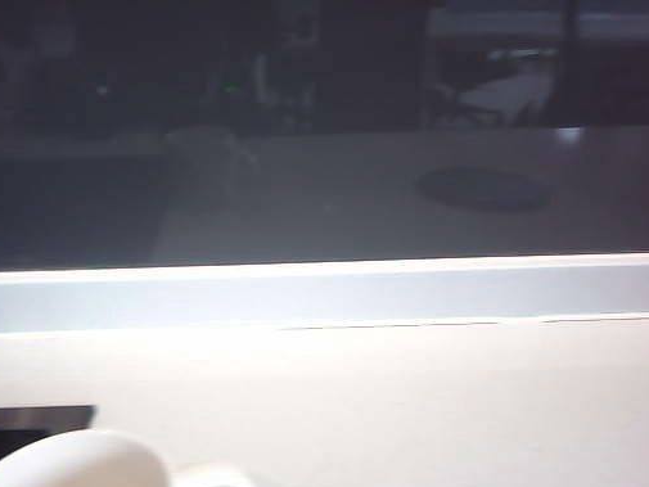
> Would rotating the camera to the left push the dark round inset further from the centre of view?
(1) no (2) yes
(2) yes
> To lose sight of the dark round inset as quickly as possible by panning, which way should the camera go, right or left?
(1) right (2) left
(2) left
